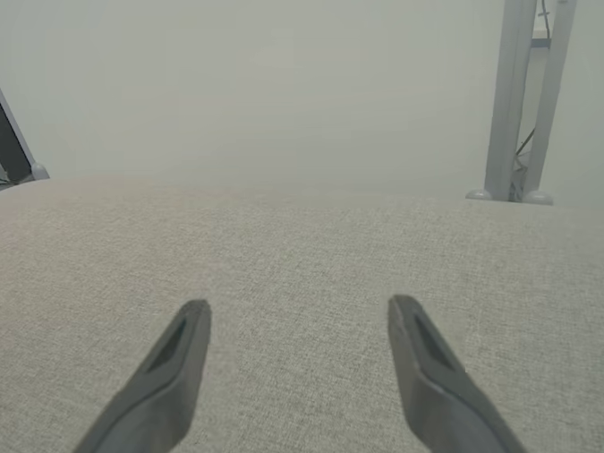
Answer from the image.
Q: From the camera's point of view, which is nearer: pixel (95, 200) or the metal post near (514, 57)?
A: pixel (95, 200)
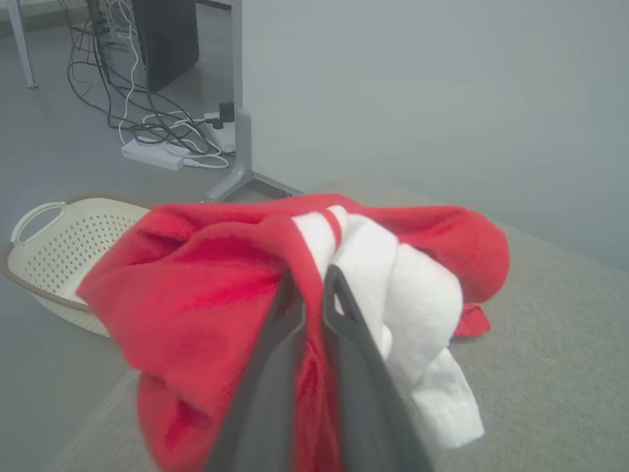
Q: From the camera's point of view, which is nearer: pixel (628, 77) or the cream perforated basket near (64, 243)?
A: pixel (628, 77)
